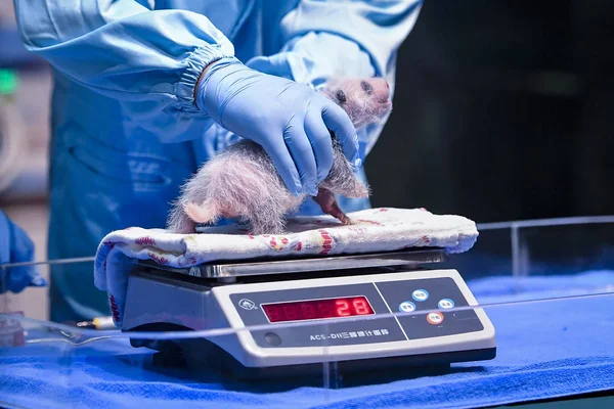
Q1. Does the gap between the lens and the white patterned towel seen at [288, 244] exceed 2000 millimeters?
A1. no

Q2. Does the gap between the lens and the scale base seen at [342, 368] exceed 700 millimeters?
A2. yes

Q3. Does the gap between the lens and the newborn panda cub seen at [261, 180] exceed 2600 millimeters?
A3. no

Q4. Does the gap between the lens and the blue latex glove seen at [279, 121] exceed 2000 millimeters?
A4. no

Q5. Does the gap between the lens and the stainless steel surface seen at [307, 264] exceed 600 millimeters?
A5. yes

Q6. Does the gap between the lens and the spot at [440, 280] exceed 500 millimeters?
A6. yes

